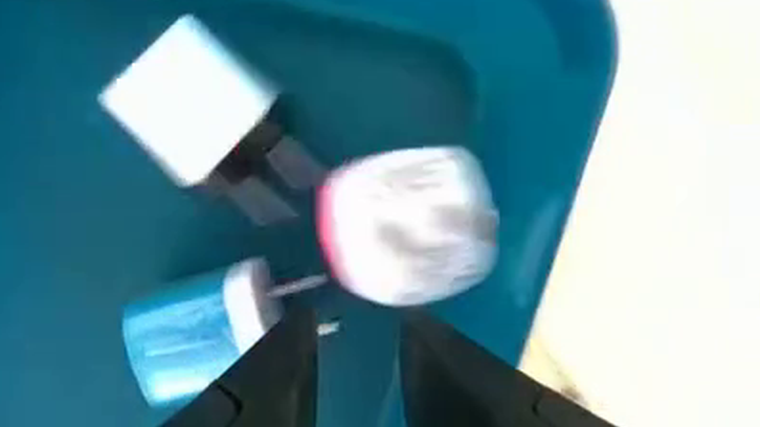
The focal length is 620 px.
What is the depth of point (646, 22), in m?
0.15
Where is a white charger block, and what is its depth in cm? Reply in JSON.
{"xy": [188, 98], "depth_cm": 13.7}
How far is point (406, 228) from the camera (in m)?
0.13
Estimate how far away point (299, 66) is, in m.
0.16
